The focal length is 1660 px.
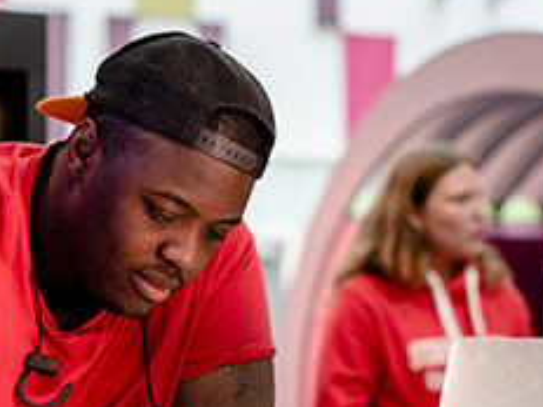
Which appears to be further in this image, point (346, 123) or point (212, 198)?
point (346, 123)

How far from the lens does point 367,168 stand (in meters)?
7.14

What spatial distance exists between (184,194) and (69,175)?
0.69 ft

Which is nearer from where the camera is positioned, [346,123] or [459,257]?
[459,257]

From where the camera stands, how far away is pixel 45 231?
7.17ft

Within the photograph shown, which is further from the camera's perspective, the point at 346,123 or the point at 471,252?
the point at 346,123

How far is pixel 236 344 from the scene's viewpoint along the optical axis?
2334 mm

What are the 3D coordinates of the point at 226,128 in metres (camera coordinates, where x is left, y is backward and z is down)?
(0.06, -2.05, -0.09)

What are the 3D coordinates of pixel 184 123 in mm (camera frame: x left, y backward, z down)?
(106, -2029, -98)

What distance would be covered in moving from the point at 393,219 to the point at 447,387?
280 centimetres

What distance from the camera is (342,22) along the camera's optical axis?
13.7 metres

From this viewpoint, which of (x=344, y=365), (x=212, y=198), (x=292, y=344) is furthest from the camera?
(x=292, y=344)

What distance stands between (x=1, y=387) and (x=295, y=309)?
17.1ft

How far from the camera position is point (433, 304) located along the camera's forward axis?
456 centimetres

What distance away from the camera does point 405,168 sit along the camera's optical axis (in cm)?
464

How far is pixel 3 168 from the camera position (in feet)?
7.38

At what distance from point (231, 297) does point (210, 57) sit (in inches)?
16.2

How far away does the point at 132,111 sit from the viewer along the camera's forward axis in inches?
81.5

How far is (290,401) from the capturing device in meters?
7.16

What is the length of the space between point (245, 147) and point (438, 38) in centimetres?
1230

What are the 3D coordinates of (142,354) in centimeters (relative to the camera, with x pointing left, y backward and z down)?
(18, -227, 21)

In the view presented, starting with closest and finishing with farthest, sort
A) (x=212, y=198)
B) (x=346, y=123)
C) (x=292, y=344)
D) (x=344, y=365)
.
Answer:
(x=212, y=198) → (x=344, y=365) → (x=292, y=344) → (x=346, y=123)

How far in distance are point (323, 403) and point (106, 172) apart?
2.41 meters
